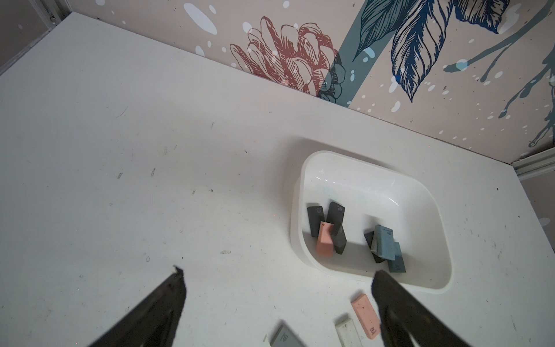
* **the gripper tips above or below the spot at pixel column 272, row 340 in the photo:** above
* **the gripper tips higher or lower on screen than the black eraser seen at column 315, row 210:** lower
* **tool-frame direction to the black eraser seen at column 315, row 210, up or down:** down
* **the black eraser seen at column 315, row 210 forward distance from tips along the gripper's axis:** 191 mm
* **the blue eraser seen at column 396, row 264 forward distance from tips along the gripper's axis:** 155 mm
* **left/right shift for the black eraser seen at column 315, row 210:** right: 63 mm
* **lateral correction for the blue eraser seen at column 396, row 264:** right
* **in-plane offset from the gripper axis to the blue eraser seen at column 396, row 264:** right: 195 mm, then down: 184 mm
